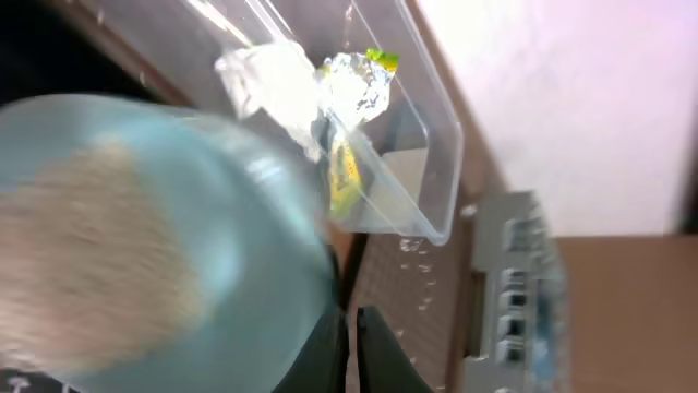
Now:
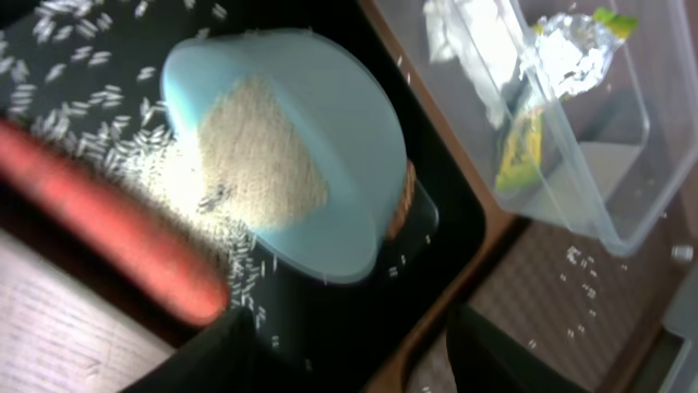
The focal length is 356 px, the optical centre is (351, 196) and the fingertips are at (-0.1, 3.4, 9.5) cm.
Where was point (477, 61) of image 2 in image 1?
[281, 107]
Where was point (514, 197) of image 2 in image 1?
[348, 217]
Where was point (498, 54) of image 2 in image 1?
[298, 95]
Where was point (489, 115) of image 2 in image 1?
[306, 152]
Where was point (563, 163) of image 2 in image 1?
[376, 179]
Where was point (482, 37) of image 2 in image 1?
[280, 84]
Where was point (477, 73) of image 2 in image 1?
[285, 119]
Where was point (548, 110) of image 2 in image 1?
[352, 139]
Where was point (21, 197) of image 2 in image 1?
out of view
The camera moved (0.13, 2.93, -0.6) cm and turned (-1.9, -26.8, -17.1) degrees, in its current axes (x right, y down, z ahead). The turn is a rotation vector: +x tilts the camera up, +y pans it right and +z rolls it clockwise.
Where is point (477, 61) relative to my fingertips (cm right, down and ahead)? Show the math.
Match in image 1: (281, 107)
Lens distortion: small
Corrected for the turn = (281, 107) rotated by (1.9, 26.8, 17.1) degrees = (482, 99)
Parallax in y = 99 - 61 = 38 px
Pixels from centre = 99 - 196 = -97 px
Depth = (focal length * move down - pixels from centre * move ahead) / parallax = (356 * 2.93 - (-97) * (-0.6)) / 38 = (1043.08 - 58.2) / 38 = 984.88 / 38 = 25.9 cm
Right of the camera = (x - centre x) * depth / focal length = (477 - 351) * 25.9 / 356 = 9.2 cm
Down from the camera = (y - centre y) * depth / focal length = (61 - 196) * 25.9 / 356 = -9.8 cm
From the fingertips = (right, down, depth) - fingertips = (9.2, -9.8, 25.9) - (-0.1, 3.4, 9.5) = (9.3, -13.2, 16.4) cm
Would the fingertips close on that exact spot? no
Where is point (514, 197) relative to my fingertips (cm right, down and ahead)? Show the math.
Match in image 1: (348, 217)
Lens distortion: small
Corrected for the turn = (348, 217) rotated by (1.9, 26.8, 17.1) degrees = (519, 232)
Parallax in y = 232 - 197 = 35 px
Pixels from centre = 232 - 196 = 36 px
Depth = (focal length * move down - pixels from centre * move ahead) / parallax = (356 * 2.93 - 36 * (-0.6)) / 35 = (1043.08 - (-21.6)) / 35 = 1064.68 / 35 = 30.4 cm
Right of the camera = (x - centre x) * depth / focal length = (514 - 351) * 30.4 / 356 = 13.9 cm
Down from the camera = (y - centre y) * depth / focal length = (197 - 196) * 30.4 / 356 = 0.1 cm
From the fingertips = (right, down, depth) - fingertips = (13.9, 0.1, 30.4) - (-0.1, 3.4, 9.5) = (14.0, -3.3, 20.9) cm
Would the fingertips close on that exact spot? no
